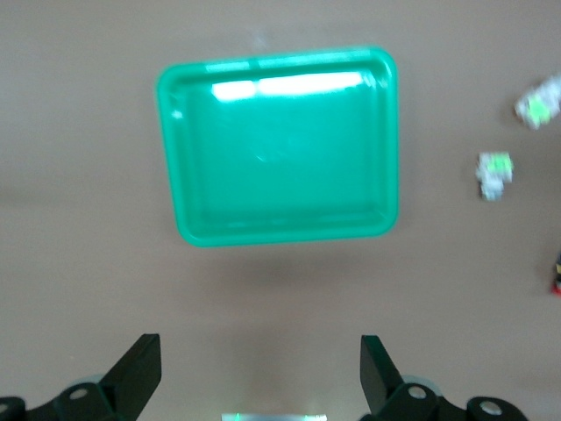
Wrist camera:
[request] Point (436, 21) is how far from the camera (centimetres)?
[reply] 45.8 centimetres.
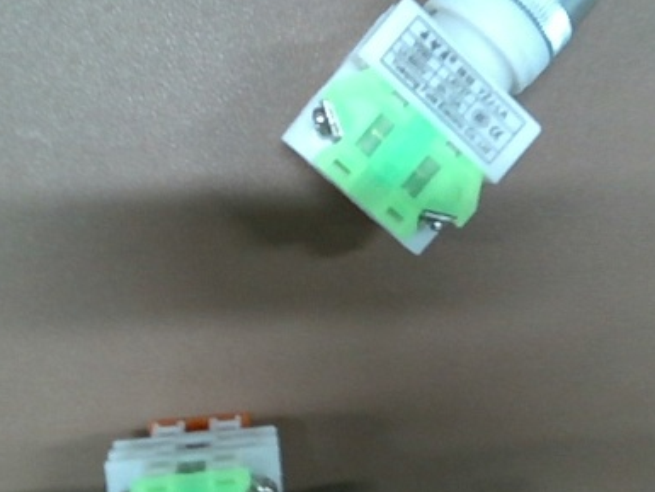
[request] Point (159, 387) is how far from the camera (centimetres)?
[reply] 15.1 centimetres.
